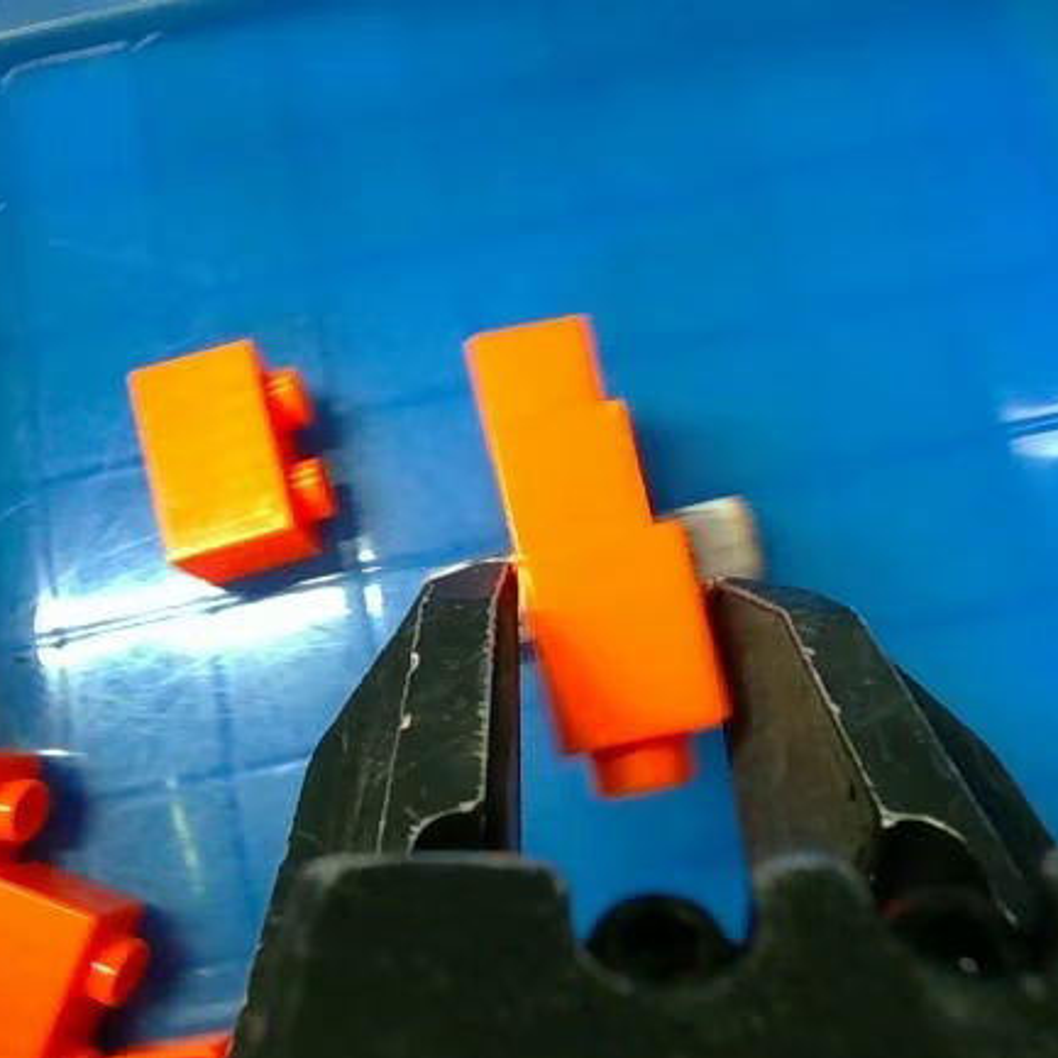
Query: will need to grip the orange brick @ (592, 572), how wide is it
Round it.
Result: around 0.02 meters
